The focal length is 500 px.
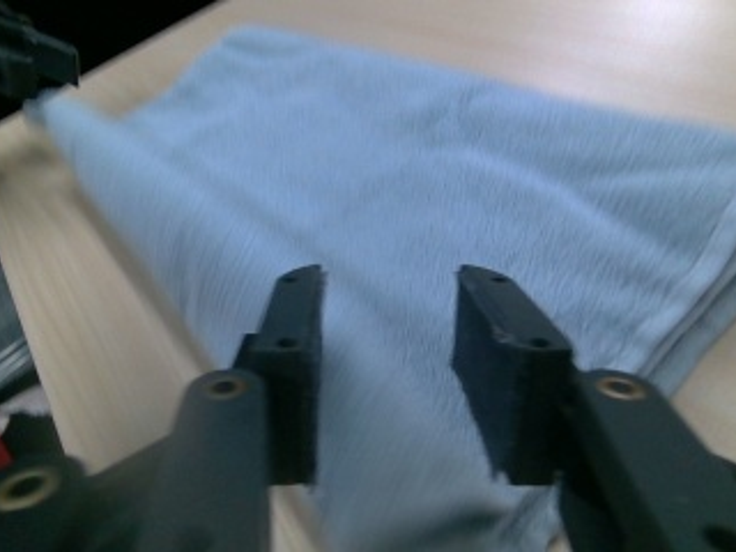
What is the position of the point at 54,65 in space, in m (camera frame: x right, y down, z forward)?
(-0.199, -0.134, 0.306)

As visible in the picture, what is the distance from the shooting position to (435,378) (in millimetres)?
162

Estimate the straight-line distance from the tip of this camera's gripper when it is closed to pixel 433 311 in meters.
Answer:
0.075

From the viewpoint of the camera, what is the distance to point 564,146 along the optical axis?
219mm

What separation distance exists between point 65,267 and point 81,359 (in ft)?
0.269

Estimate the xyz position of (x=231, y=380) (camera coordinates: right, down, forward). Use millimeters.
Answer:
(-19, 15, 69)

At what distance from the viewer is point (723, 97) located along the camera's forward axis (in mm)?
241

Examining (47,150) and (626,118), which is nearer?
(626,118)

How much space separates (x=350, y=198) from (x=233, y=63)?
0.588ft

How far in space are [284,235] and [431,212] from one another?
0.220 feet

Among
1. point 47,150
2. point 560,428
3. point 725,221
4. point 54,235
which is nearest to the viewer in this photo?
point 560,428

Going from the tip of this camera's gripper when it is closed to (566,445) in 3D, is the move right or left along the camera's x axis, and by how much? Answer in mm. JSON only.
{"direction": "right", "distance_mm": 24}

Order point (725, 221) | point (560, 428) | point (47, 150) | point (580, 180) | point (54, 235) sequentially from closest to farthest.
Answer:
point (560, 428) < point (725, 221) < point (580, 180) < point (54, 235) < point (47, 150)

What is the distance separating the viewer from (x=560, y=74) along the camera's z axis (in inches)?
11.31

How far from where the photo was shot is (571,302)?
17.5 centimetres

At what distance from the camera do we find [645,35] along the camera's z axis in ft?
0.958

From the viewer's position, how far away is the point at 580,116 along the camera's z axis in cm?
22.2

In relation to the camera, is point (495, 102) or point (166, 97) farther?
point (166, 97)

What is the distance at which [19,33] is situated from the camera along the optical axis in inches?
12.02

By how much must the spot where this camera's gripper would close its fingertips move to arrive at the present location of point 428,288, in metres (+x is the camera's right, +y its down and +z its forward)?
(0.019, -0.002, 0.078)

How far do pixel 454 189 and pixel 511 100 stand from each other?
58 millimetres

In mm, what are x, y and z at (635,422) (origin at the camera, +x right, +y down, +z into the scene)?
(32, 18, 62)

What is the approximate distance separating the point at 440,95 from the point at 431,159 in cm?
4.3

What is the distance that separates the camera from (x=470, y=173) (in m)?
0.227

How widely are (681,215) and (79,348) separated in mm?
258

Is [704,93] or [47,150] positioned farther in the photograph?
[47,150]

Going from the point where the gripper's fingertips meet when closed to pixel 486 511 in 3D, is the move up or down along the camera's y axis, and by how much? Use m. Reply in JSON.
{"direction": "down", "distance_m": 0.043}
